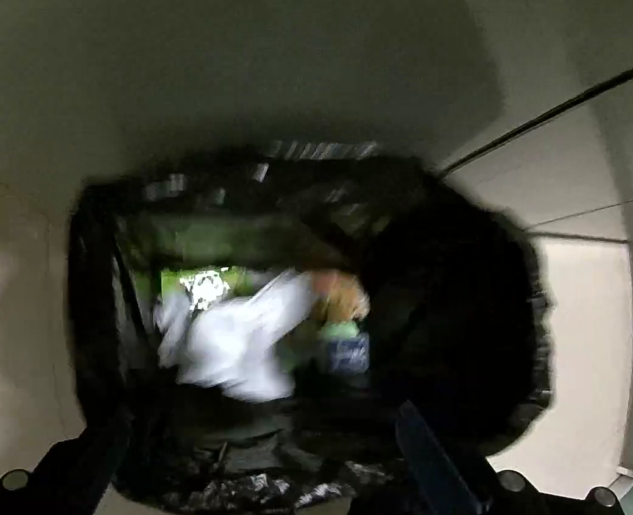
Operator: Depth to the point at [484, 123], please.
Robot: 24.7 centimeters
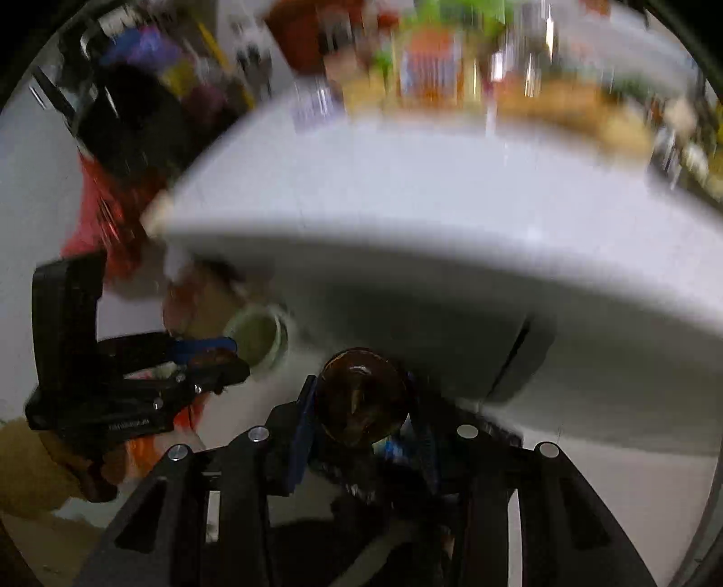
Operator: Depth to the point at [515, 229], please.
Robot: 11.0 centimeters
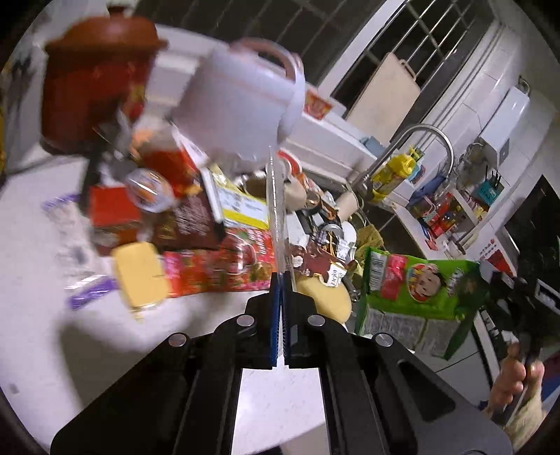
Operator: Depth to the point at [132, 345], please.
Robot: 13.3 centimeters
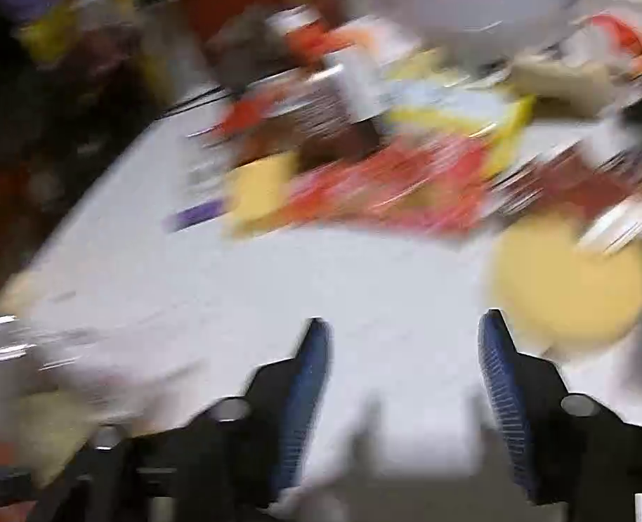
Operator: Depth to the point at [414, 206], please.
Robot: 26.0 centimeters
